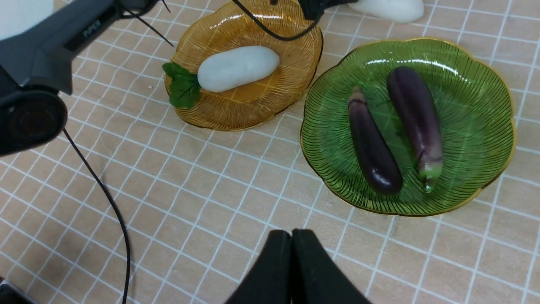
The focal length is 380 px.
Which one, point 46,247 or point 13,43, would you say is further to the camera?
point 46,247

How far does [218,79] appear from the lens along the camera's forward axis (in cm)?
56.6

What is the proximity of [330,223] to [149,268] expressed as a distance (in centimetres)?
25.0

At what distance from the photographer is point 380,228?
45.8 cm

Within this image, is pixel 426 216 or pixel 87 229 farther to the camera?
pixel 87 229

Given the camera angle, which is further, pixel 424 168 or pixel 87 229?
pixel 87 229

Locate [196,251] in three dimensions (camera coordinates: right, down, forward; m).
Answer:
(-0.108, 0.123, 0.509)

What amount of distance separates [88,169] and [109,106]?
11.8cm

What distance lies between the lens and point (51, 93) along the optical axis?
380mm

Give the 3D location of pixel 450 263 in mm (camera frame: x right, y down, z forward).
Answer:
(189, 115, 422)

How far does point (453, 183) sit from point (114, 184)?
1.571 feet

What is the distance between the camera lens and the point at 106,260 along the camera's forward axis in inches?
21.26

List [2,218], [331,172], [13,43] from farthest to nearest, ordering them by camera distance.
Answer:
[2,218]
[331,172]
[13,43]

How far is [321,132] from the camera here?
51.7cm

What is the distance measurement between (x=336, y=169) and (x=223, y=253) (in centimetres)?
18.3

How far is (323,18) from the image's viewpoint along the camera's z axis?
24.41 inches

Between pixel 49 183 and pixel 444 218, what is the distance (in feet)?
1.948

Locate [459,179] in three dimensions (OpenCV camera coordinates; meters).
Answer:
(0.212, 0.024, 0.450)

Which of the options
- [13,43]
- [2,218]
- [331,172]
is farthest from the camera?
[2,218]

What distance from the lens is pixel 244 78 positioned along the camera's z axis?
568 mm

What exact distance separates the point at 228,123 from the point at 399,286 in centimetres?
31.6

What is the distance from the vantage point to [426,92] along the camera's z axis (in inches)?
18.64

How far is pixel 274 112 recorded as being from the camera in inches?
22.01
